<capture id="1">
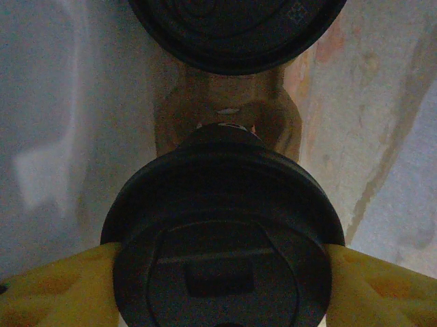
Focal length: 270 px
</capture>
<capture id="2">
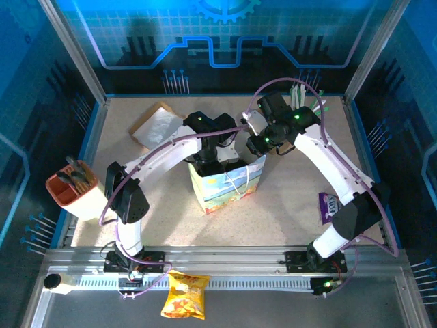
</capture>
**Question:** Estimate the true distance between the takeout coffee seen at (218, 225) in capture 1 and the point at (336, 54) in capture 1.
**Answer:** Best guess: 0.126 metres.

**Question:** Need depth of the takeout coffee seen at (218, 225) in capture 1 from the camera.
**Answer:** Its depth is about 0.070 metres.

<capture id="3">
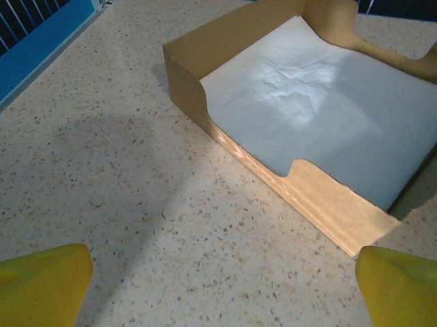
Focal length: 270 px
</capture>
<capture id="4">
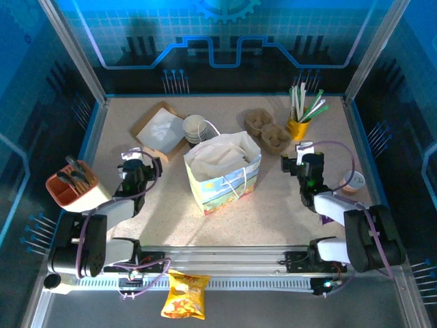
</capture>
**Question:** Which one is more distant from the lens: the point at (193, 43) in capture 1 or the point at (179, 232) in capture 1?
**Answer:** the point at (193, 43) in capture 1

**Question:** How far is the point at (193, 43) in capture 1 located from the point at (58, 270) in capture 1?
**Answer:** It's about 0.086 metres.

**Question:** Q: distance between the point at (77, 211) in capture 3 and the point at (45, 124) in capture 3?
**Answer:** roughly 0.103 metres

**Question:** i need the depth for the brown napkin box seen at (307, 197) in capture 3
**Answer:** I'd estimate 0.168 metres.

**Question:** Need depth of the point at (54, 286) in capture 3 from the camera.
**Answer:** The depth is 0.076 metres.

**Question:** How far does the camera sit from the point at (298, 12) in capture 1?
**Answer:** Depth: 0.092 metres.

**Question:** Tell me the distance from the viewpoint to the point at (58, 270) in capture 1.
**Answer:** The point at (58, 270) in capture 1 sits about 0.072 metres away.

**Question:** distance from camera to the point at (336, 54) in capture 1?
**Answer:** About 0.146 metres.

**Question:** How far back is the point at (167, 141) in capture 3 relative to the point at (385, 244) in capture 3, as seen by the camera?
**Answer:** That's about 0.051 metres.

